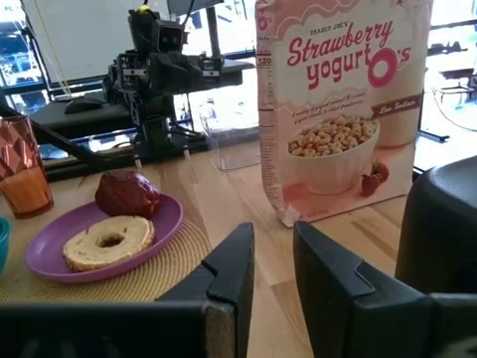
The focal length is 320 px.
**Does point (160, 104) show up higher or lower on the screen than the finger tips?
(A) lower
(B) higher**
B

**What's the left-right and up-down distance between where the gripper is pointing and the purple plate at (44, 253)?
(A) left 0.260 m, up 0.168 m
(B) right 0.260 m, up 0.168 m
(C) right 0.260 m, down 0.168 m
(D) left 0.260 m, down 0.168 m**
D

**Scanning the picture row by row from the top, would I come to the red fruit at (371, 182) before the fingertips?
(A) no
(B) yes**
B

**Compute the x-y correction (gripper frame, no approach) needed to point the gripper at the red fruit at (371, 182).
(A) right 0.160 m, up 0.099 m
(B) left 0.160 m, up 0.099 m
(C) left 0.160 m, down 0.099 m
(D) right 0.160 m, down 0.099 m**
D

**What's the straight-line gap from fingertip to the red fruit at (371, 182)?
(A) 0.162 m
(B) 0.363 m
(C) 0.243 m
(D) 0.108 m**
B

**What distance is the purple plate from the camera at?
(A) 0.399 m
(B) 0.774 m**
A

